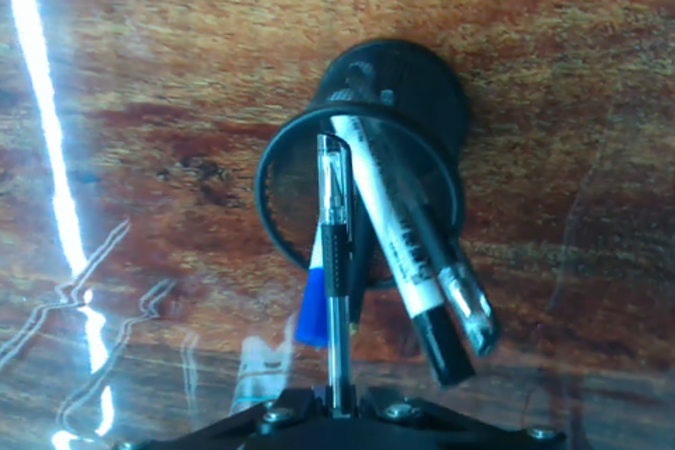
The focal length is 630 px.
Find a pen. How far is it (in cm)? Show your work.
Pixel: (417, 283)
Edges: (385, 254), (416, 241)
Span in pixels = √((416 - 385)² + (254 - 241)²) = 34 px
Real span ≈ 1.5 cm
Depth = focal length · real span / span in pixels = 630 · 1.5 / 34 = 27.8 cm
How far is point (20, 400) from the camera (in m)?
0.569
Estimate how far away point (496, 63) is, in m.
0.321
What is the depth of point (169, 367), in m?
0.504
